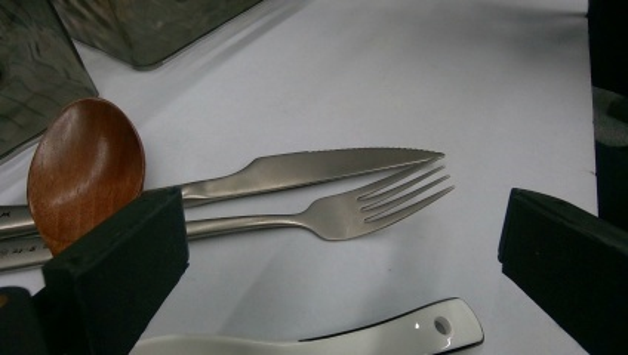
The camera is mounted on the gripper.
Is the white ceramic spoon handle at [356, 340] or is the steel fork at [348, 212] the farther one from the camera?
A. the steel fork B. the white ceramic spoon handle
A.

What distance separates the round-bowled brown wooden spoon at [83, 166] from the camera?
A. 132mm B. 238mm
A.

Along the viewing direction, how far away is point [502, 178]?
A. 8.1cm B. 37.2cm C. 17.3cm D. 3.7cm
C.

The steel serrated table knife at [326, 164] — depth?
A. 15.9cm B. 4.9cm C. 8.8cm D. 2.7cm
A.

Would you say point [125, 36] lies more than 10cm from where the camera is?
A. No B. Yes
B.

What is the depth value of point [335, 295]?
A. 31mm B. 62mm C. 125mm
C.

